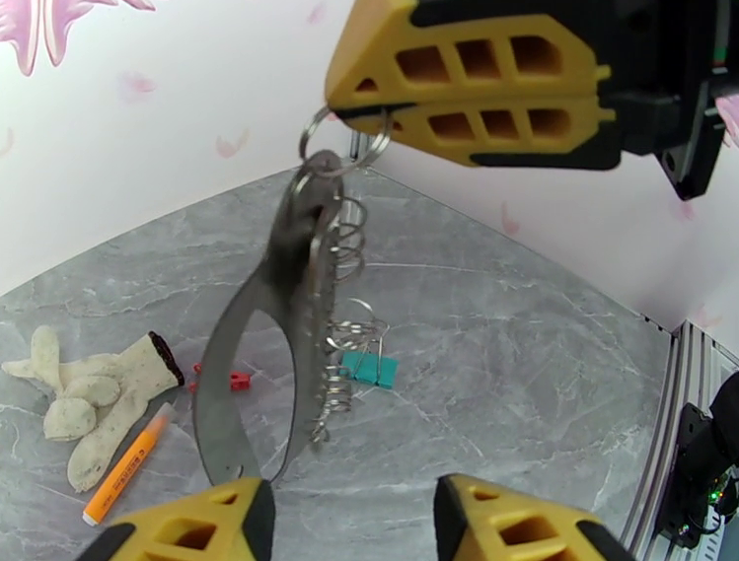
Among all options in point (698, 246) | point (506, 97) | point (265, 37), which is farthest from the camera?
point (265, 37)

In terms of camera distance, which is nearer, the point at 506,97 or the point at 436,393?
the point at 506,97

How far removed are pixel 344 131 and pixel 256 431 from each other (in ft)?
2.189

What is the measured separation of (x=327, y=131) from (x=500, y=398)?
61.9 centimetres

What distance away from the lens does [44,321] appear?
1.209ft

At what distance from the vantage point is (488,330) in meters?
0.460

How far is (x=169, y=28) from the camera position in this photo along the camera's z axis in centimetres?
43.7

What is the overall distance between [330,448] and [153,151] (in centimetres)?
47.5

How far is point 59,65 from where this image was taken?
1.115ft

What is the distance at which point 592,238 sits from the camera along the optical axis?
2.019 ft

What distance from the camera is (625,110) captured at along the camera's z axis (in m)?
0.065

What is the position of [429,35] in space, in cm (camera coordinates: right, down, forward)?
(1.1, -4.5, 6.5)

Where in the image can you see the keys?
(342, 265)

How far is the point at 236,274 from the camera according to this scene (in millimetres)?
483

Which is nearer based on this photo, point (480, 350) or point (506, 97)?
point (506, 97)

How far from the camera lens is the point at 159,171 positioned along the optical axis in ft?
1.786

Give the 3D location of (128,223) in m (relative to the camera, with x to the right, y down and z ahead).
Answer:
(-0.359, -0.087, 0.537)

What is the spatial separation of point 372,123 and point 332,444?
0.957 ft
